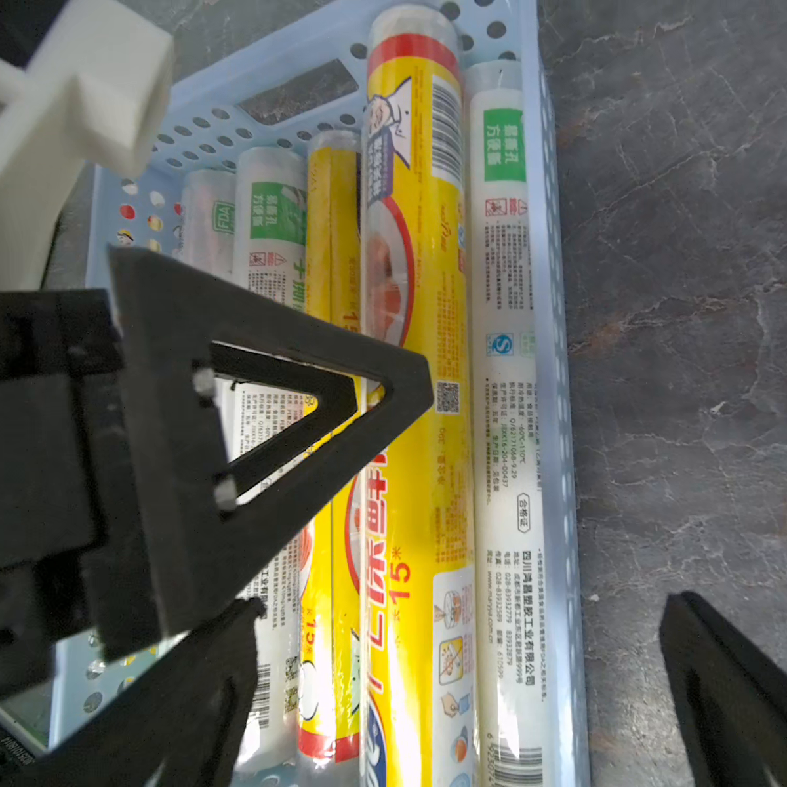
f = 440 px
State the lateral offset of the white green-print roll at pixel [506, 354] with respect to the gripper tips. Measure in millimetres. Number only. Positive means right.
19
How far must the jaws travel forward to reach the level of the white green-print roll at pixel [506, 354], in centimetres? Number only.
10.1
